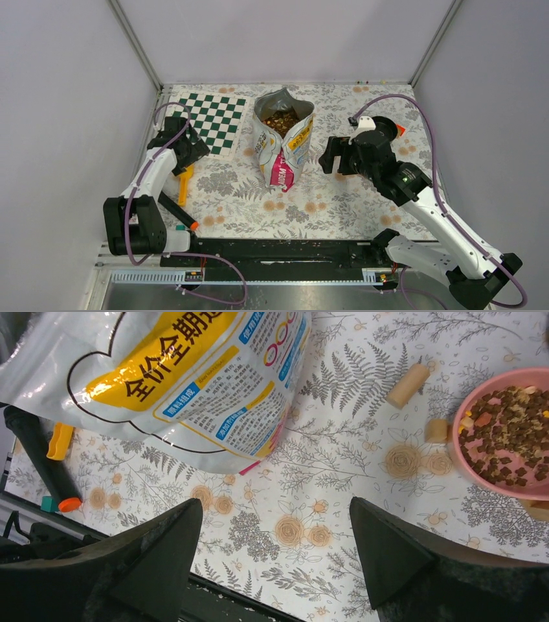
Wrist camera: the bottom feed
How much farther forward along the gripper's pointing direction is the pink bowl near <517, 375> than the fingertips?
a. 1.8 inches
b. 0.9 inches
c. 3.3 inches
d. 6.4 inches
d
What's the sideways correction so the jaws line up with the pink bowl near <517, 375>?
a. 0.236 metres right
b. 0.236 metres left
a
